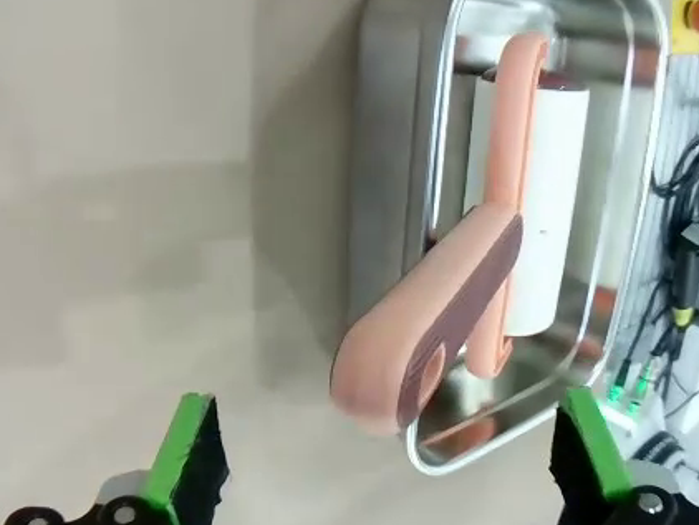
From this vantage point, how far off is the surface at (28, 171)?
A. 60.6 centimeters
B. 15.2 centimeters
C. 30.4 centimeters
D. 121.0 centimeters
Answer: B
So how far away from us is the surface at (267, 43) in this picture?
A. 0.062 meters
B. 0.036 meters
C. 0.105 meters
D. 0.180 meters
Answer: D
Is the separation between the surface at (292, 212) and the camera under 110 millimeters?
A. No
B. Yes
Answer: A
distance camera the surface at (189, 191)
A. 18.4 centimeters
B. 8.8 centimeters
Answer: A
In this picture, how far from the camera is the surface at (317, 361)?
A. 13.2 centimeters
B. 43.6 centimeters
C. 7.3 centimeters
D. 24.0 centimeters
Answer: D
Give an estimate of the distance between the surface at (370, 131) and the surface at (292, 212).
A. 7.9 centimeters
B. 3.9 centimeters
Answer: B
